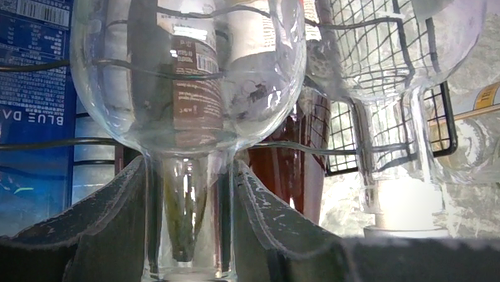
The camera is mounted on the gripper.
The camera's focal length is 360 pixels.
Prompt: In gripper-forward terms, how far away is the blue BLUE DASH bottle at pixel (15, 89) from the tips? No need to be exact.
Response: 6cm.

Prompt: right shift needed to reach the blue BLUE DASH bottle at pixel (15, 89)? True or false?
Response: False.

